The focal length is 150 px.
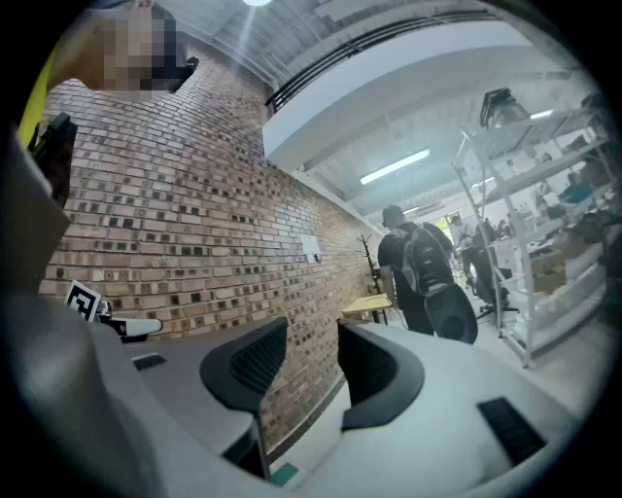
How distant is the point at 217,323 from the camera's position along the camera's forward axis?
64.2 cm

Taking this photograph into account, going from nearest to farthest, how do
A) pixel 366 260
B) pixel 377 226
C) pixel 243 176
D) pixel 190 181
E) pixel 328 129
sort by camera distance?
1. pixel 190 181
2. pixel 243 176
3. pixel 328 129
4. pixel 366 260
5. pixel 377 226

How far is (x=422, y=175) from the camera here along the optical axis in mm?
2401

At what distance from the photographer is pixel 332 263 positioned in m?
1.771

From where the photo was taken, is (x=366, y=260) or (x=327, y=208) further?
(x=366, y=260)

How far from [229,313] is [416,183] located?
12.281ft

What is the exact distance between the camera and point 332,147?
1.654 meters

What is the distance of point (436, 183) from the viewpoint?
100.78 inches

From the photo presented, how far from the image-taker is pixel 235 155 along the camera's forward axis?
3.457ft

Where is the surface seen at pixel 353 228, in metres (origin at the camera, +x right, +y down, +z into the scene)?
(0.822, -0.368, 2.802)

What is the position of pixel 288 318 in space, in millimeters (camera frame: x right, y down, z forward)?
(-171, 529, 1013)

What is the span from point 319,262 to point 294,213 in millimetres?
568

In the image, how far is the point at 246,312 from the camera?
792mm

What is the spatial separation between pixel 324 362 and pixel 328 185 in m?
2.501

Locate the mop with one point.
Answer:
(285, 474)

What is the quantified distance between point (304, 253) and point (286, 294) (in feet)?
1.511

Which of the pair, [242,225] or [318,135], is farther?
[318,135]

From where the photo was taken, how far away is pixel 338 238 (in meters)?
2.126
